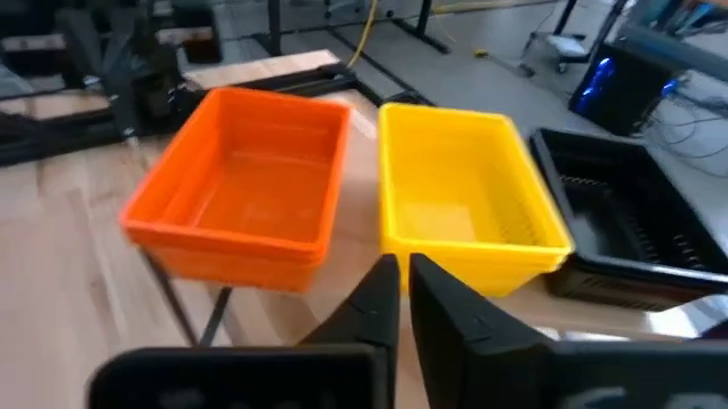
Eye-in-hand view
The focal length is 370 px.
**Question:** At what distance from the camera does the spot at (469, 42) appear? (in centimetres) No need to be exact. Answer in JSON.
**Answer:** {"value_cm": 361}

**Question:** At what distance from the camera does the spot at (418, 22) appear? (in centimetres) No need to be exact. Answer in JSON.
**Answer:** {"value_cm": 350}

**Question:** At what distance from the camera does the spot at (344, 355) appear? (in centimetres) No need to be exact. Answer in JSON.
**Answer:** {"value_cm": 3}

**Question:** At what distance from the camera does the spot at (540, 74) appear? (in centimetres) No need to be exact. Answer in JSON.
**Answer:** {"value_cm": 322}

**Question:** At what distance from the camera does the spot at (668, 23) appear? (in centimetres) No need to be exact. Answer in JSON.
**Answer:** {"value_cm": 270}

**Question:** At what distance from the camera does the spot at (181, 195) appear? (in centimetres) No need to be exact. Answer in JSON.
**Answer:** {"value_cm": 26}

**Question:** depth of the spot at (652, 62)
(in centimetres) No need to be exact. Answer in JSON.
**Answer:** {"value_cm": 234}

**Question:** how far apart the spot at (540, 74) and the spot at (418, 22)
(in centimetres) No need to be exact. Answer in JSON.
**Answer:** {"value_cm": 122}

